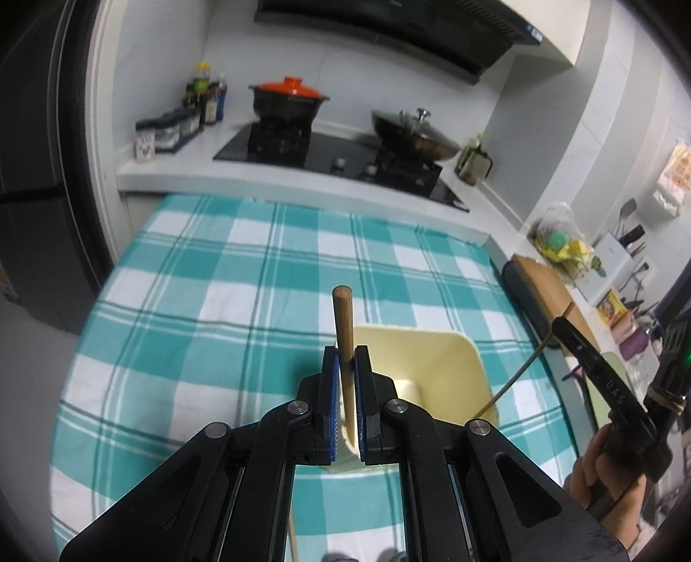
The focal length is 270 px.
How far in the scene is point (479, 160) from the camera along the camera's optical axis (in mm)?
953

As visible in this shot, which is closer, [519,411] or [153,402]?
[153,402]

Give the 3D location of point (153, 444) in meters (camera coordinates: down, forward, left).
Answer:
(0.176, 0.202, 0.211)

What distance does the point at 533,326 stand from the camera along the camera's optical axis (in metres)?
0.501

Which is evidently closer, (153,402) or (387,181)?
(153,402)

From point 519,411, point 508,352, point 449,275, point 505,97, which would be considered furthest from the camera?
point 505,97

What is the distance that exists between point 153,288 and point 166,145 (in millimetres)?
458

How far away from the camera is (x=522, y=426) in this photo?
0.338 metres

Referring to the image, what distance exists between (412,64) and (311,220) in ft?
2.761

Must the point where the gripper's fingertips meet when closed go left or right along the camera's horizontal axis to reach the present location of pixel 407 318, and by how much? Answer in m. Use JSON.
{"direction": "right", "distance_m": 0.109}

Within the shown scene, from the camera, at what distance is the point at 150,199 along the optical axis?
1.680 feet

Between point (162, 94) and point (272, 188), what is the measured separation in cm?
52.1

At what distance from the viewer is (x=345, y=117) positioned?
0.938 metres

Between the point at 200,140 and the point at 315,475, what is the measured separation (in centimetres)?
86.2

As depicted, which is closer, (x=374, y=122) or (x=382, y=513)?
(x=382, y=513)

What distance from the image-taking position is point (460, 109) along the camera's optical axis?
90.4 cm

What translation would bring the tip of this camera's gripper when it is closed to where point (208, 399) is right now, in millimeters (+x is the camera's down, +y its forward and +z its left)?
(98, 135, 158)

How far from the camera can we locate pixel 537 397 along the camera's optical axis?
389 millimetres

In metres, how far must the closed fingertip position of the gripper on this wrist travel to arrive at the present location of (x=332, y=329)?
0.262

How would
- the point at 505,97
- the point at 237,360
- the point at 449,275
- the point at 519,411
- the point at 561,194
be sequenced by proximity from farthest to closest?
the point at 505,97 → the point at 561,194 → the point at 449,275 → the point at 519,411 → the point at 237,360

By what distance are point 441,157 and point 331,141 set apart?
39.0cm

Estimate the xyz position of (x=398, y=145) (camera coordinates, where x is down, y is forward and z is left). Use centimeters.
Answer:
(-43.1, 72.1, -16.8)

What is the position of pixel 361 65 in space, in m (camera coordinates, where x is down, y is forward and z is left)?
(-0.852, 0.770, -0.072)

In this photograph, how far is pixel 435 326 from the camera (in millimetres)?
452

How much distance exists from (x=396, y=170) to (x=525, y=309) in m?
0.567

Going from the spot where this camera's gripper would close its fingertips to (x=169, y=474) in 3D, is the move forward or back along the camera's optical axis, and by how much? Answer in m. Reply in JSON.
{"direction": "back", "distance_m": 0.090}

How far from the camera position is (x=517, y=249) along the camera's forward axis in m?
0.694
